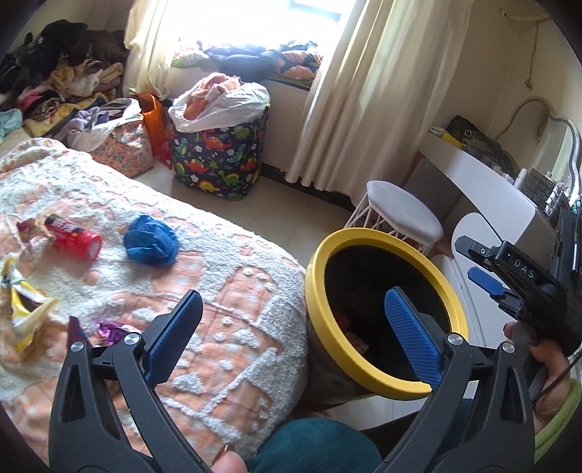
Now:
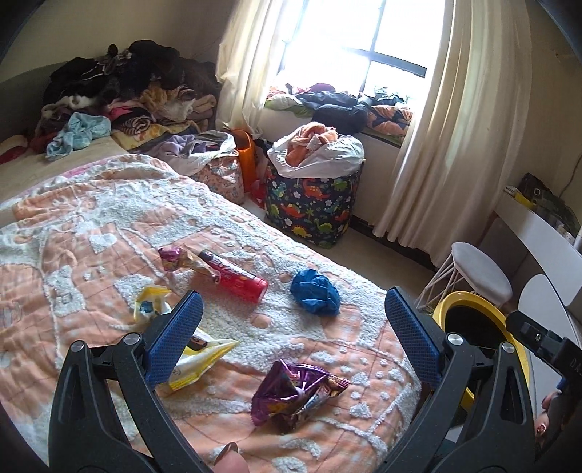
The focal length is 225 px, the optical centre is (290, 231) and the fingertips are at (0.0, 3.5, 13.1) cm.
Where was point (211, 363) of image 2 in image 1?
[38, 324]
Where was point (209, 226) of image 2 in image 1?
[68, 191]
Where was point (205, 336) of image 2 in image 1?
[38, 297]
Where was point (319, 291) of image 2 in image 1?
[145, 238]
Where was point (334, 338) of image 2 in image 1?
[163, 291]
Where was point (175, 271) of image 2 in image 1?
[31, 241]
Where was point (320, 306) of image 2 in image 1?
[146, 255]
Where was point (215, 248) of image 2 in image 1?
[66, 212]
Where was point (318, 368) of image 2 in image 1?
[129, 326]
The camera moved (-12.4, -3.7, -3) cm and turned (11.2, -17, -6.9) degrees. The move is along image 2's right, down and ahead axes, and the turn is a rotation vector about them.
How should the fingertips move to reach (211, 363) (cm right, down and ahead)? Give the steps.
Same point in image 1: (38, 324)
Lens distortion: too large to triangulate
Estimated depth ~ 15.2 cm
Right of the camera ~ -6.5 cm
Down from the camera ~ 10.8 cm
From the fingertips = (right, down, depth) - fingertips = (-6.5, 10.8, 15.2) - (0.0, 3.5, 13.1) = (-6.5, 7.3, 2.1) cm
Between the fingers? no
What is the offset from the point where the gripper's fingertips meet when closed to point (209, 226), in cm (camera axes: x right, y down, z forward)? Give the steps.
Same point in image 1: (68, 191)
Lens distortion: too large to triangulate
Estimated depth ~ 33.4 cm
Right of the camera ~ -12.6 cm
Down from the camera ~ -0.8 cm
From the fingertips = (right, down, depth) - fingertips = (-12.6, -0.8, 33.4) - (0.0, 3.5, 13.1) = (-12.6, -4.3, 20.3) cm
Between the fingers? no
